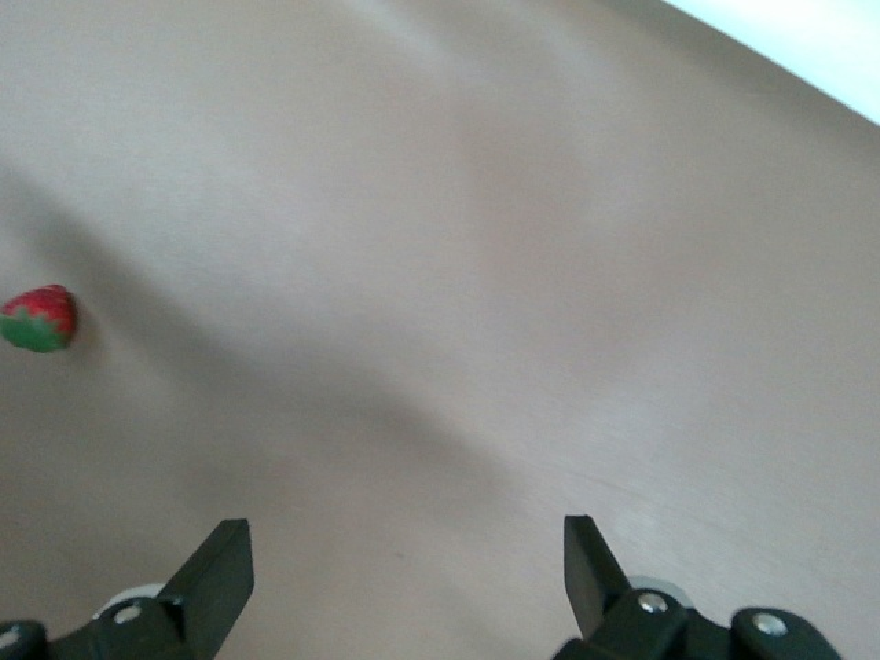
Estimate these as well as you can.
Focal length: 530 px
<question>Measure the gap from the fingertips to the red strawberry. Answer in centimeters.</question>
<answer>Distance is 23.1 cm.</answer>
